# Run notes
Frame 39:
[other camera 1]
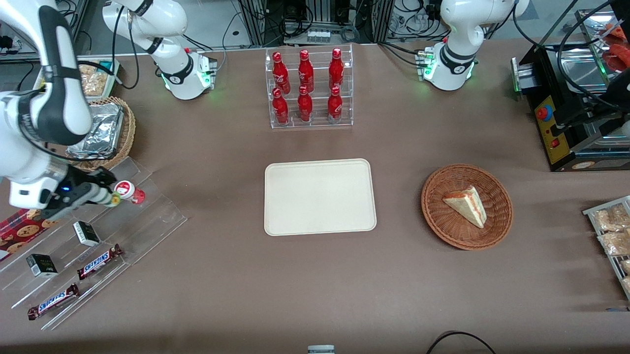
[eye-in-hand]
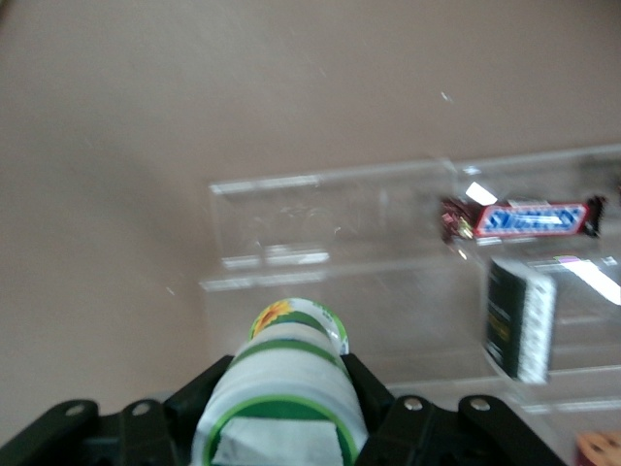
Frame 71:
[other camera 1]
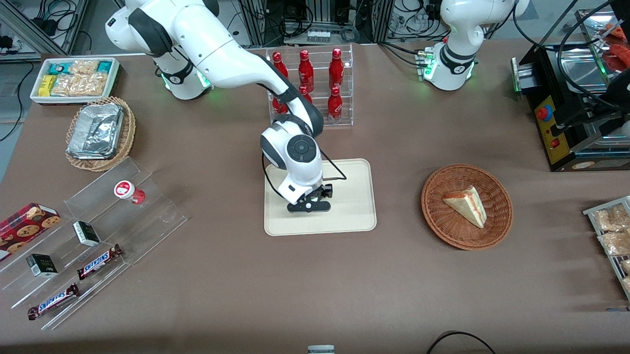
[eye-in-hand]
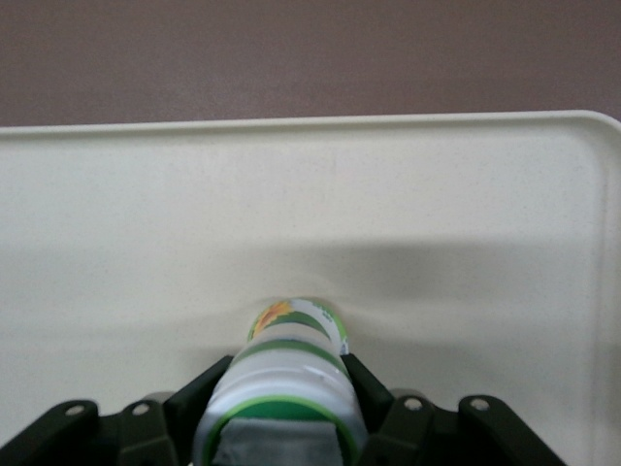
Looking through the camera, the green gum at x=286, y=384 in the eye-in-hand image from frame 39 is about 10.8 centimeters away.
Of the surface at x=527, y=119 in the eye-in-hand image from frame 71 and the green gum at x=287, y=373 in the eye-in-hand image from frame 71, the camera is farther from the surface at x=527, y=119 in the eye-in-hand image from frame 71.
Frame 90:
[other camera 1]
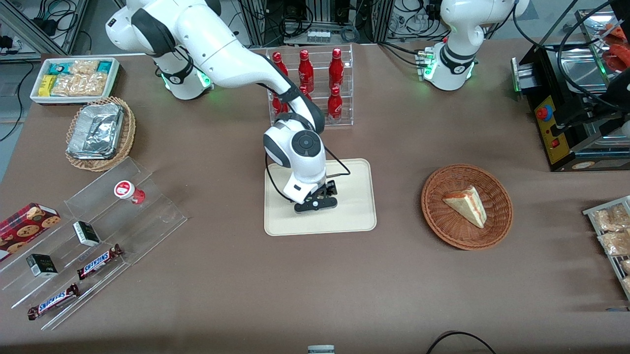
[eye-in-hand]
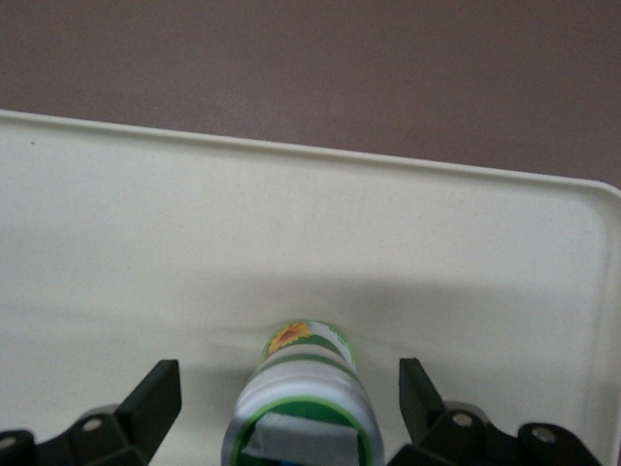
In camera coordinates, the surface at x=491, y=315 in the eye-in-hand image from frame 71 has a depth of 19.8 centimeters.
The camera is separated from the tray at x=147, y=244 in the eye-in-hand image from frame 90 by 20.3 centimeters.
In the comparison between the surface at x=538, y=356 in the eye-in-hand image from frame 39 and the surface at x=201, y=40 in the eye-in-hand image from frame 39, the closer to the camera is the surface at x=538, y=356 in the eye-in-hand image from frame 39.
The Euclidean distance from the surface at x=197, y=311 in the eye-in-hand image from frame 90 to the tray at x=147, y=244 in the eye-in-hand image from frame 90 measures 4.6 centimeters.
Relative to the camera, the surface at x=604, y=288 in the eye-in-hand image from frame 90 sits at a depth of 20.4 centimeters.
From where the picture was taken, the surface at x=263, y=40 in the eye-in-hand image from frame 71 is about 18.9 centimeters away.
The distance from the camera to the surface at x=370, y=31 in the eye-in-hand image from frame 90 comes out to 20.1 centimeters.
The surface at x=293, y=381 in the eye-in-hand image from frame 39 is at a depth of 10.9 centimeters.
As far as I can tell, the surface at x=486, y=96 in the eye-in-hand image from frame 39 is 36.7 centimeters from the camera.
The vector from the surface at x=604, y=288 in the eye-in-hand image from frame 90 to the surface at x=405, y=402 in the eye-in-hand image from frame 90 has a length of 15.1 centimeters.
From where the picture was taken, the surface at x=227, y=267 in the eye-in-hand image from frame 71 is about 19.9 centimeters away.
